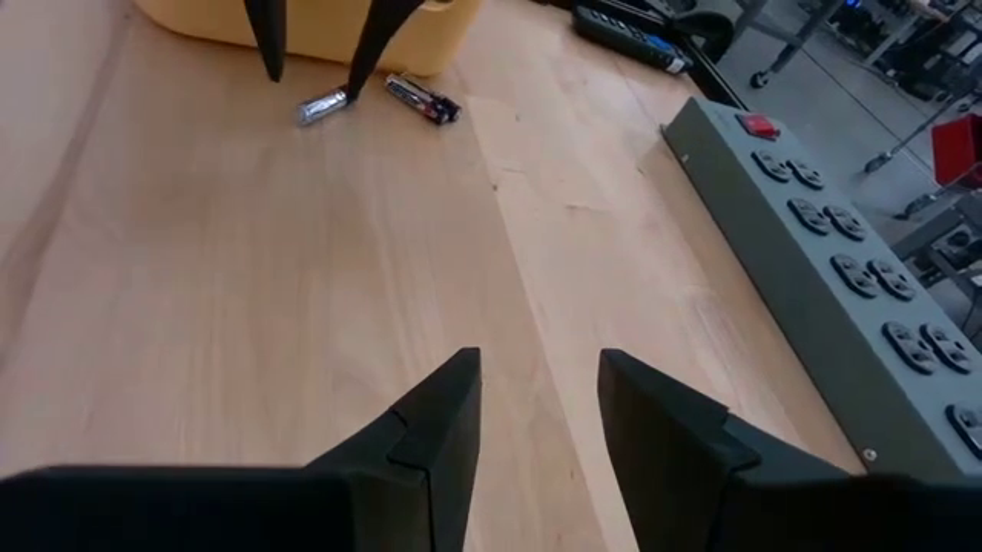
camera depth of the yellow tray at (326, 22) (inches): 10.6
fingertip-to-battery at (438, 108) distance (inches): 9.1
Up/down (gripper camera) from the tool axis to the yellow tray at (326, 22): up
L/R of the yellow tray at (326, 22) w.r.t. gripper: left
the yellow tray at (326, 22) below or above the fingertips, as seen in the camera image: above
